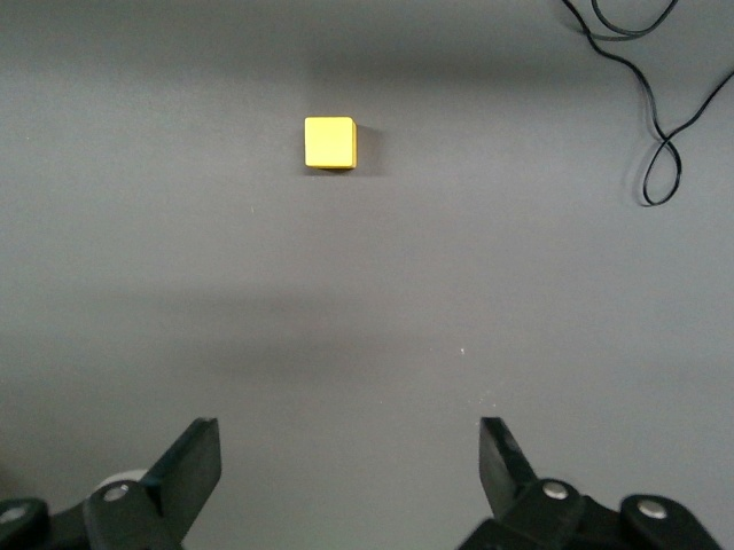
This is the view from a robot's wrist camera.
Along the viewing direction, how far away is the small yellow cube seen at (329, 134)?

18.2 in

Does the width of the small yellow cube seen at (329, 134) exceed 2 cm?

Yes

